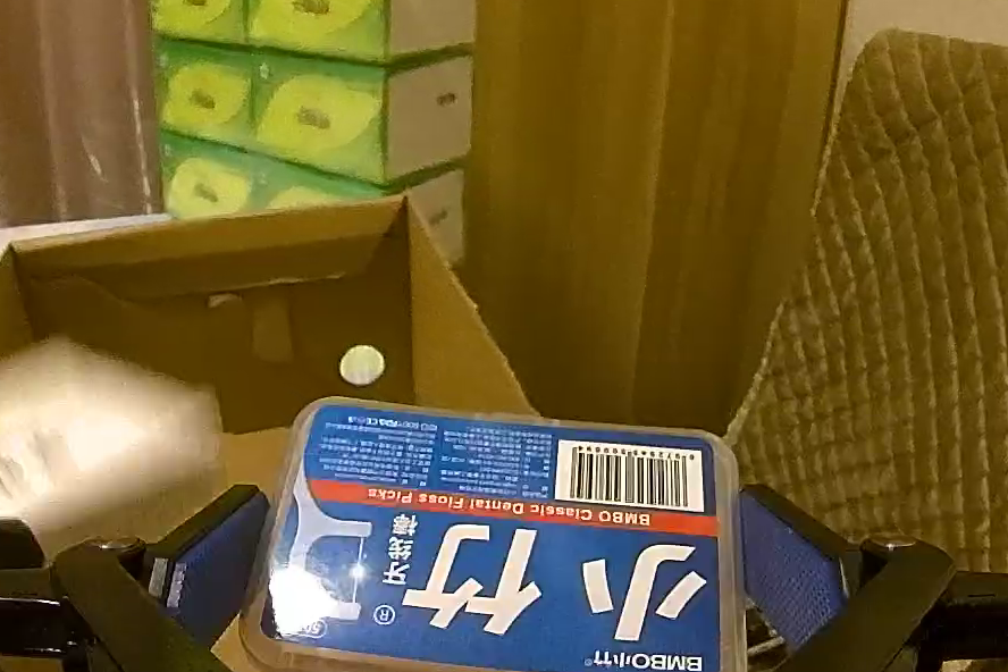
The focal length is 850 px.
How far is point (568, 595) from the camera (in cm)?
11.7
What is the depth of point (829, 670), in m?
0.07
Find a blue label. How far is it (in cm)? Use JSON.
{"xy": [500, 546], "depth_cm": 12.3}
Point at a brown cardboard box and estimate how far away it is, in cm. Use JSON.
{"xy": [253, 310], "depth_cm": 42.8}
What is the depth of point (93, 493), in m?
0.16
